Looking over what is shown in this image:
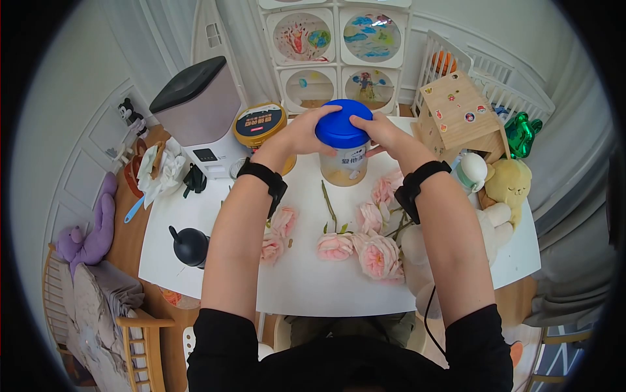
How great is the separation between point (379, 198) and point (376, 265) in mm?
166

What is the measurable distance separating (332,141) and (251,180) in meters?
0.191

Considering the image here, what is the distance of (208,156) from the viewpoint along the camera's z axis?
46.4 cm

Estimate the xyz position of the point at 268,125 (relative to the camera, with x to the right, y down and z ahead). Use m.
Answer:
(-0.108, -0.161, 0.415)

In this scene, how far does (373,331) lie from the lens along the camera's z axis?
18.74 inches

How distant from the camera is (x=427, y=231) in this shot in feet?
0.773

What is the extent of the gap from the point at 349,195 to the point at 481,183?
12.70 inches

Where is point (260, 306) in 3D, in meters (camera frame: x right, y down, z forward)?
(-0.130, 0.247, 0.400)

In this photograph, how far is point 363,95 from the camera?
1.473 m

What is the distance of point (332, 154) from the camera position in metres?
0.394

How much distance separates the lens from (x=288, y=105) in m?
1.650

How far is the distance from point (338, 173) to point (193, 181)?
1.490 feet

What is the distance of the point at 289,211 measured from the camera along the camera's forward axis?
0.444m

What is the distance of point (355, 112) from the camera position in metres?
0.384

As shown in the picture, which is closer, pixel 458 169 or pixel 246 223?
pixel 246 223

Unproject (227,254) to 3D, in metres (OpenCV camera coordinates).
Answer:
(-0.106, 0.066, 0.212)

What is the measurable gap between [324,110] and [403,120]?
16.54 inches

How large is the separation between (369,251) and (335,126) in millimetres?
252

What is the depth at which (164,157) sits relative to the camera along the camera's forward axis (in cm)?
48.0
